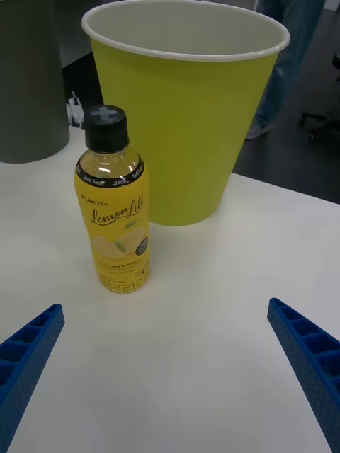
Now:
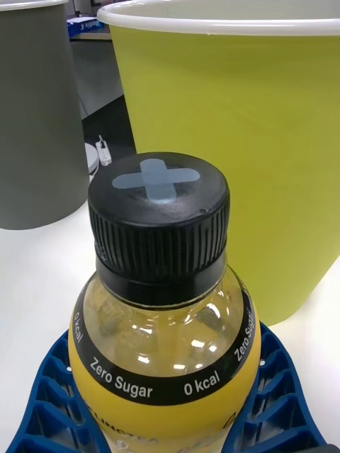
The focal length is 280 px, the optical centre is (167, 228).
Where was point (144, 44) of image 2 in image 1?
[106, 49]
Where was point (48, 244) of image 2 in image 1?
[40, 173]
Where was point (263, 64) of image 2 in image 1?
[156, 66]
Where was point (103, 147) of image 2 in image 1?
[76, 104]
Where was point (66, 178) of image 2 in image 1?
[53, 124]
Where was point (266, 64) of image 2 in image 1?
[157, 66]
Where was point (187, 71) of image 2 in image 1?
[126, 64]
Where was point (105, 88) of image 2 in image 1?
[77, 40]
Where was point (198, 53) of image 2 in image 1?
[130, 58]
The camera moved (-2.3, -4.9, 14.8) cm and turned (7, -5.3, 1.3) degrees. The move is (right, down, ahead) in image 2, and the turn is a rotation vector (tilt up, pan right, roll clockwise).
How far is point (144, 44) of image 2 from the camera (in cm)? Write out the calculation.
In image 1: (106, 49)
Lens distortion: too large to triangulate
Estimated depth ≈ 11.4 cm
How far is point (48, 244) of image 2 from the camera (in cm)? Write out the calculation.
In image 1: (40, 173)
Lens distortion: small
With the camera's turn undone = (40, 173) rotated by (-7, 5.3, -1.3) degrees = (71, 212)
Disparity in y = 212 - 244 = -32 px
Pixels from centre = 212 - 228 = -16 px
Depth = (focal length · move down - pixels from centre · move ahead) / disparity = (280 · (-4.9) - (-16) · 14.8) / (-32) = (-1372 - (-236.8)) / (-32) = -1135.2 / (-32) = 35.5 cm
